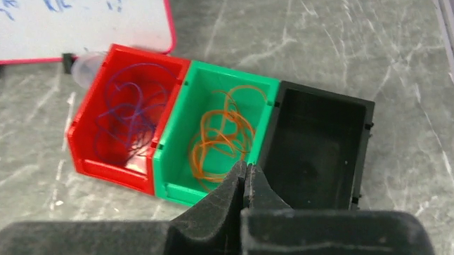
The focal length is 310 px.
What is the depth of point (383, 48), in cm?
48.8
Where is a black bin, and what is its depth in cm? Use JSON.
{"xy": [313, 149], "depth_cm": 43.6}
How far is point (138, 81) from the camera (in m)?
0.466
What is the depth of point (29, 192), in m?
0.439
